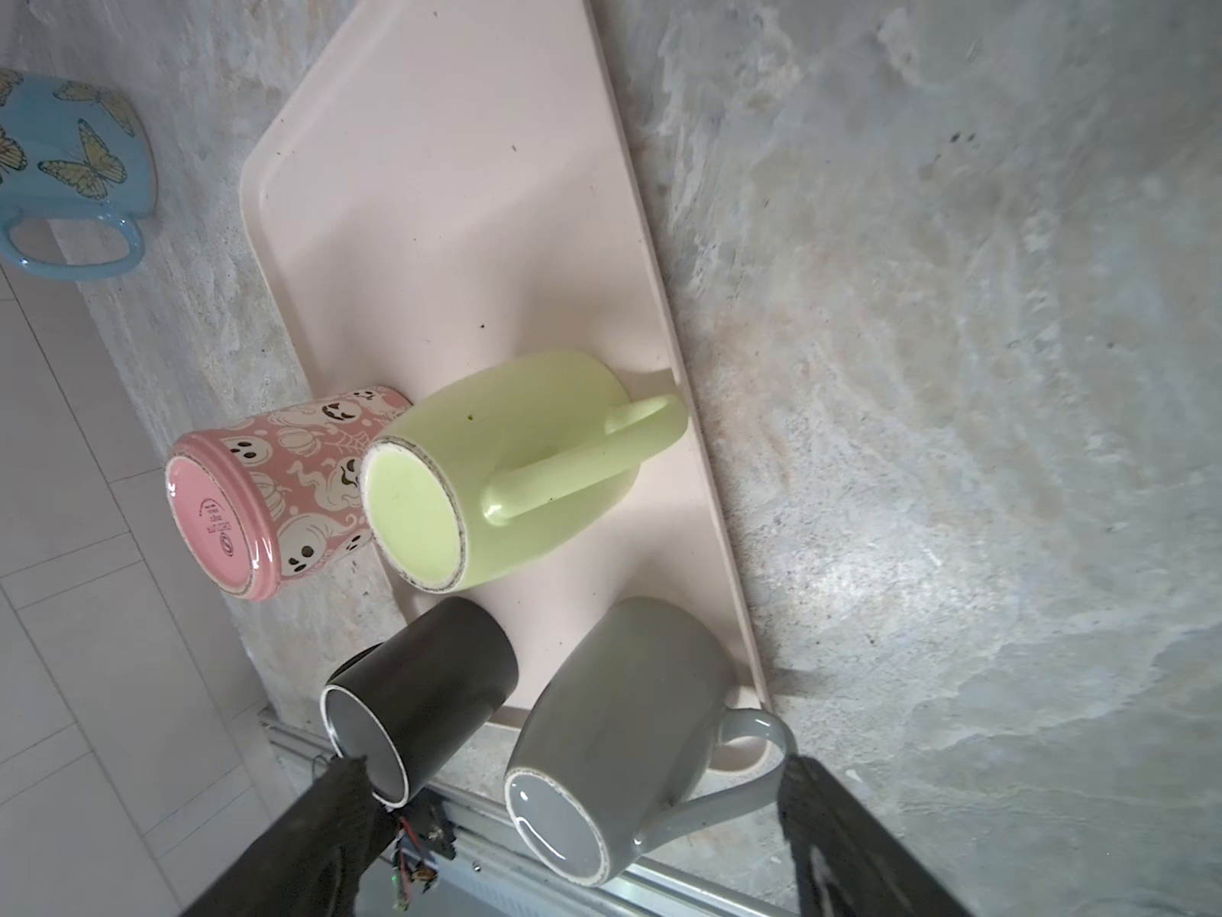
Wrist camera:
[request] Seen from the camera, does reaching the pink mug at (260,479) from its left put the hand between the green handle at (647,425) and the pink mug at (260,479)?
[reply] no
[request] In a horizontally flipped copy of this photo, which side of the pink mug at (260,479) would the teal mug at (26,144) be on: right or left?
[reply] right
[request] To find the teal mug at (26,144) in the image after spotting the green mug at (515,456), should I look left or right?
[reply] left
[request] If you scatter-plot the objects' pixel coordinates on matplotlib's default y-up axes without inverting them, which of the teal mug at (26,144) or the green handle is plotted higher?
[reply] the green handle
